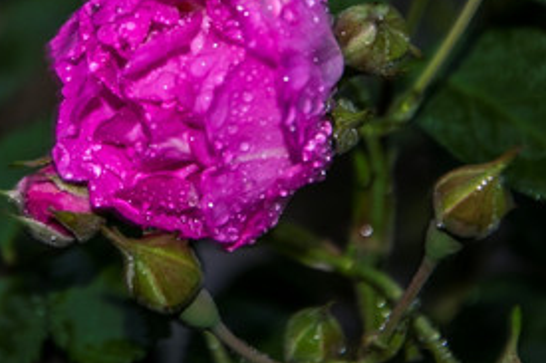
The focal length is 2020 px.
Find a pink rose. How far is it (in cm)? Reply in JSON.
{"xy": [197, 80], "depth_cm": 30.4}
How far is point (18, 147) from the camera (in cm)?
41.0
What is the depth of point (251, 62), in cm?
30.2
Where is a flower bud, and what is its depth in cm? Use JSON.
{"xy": [159, 270], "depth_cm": 30.4}
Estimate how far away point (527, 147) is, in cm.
34.9
